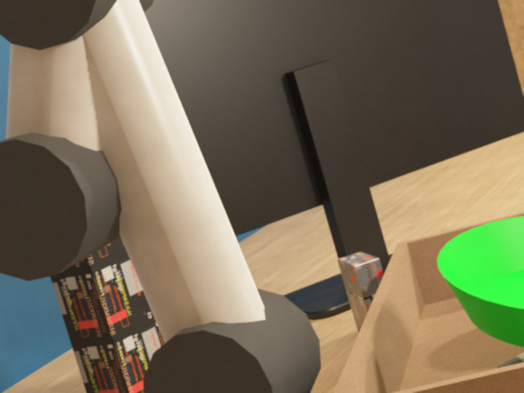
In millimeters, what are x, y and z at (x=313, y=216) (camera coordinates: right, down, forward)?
(86, 33, 2610)

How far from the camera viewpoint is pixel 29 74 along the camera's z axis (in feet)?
3.920

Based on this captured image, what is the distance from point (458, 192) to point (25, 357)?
30.42 inches

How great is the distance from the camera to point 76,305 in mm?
1560

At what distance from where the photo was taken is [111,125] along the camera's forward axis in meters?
1.201

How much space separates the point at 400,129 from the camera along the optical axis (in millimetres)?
1944

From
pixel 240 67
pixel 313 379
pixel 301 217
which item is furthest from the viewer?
pixel 301 217

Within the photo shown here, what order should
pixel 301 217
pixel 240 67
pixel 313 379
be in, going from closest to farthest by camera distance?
pixel 313 379
pixel 240 67
pixel 301 217

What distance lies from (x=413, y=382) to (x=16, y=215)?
1.429 ft

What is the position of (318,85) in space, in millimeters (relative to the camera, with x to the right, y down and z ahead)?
(68, -132, 1866)

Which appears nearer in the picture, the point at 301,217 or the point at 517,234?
the point at 517,234

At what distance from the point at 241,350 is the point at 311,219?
4.632 feet

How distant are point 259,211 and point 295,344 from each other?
2.036ft

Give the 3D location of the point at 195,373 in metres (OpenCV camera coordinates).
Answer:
(-0.051, 0.136, 1.203)

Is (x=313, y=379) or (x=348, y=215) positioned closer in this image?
(x=313, y=379)

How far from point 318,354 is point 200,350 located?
0.131 metres

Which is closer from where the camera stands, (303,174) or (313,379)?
(313,379)

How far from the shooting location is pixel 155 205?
1204 mm

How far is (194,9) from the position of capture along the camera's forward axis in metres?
1.828

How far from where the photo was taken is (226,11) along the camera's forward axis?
1845 millimetres

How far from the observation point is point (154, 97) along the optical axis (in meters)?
1.208

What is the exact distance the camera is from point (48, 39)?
1.183 meters

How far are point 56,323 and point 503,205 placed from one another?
2.115 ft
